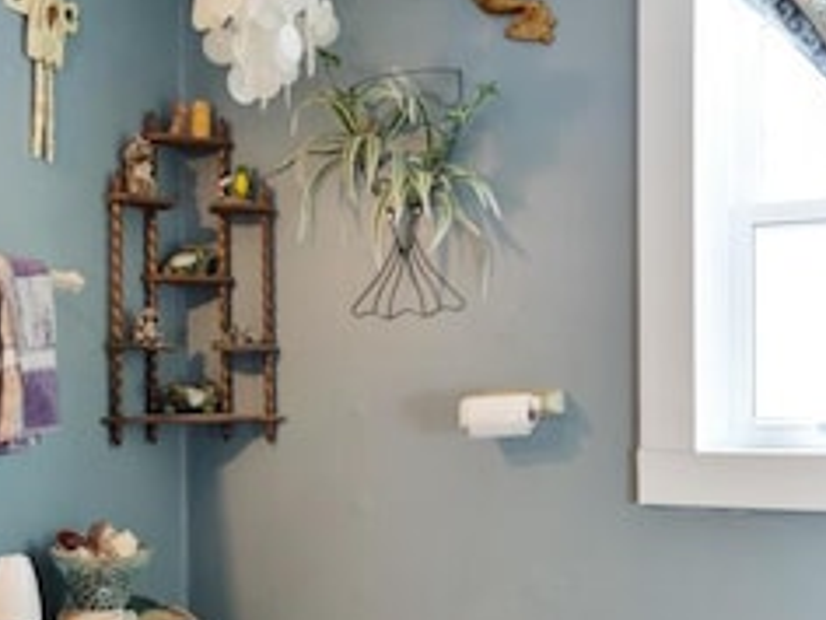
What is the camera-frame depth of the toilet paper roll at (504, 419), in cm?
158.2
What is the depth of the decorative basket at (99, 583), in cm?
147.5
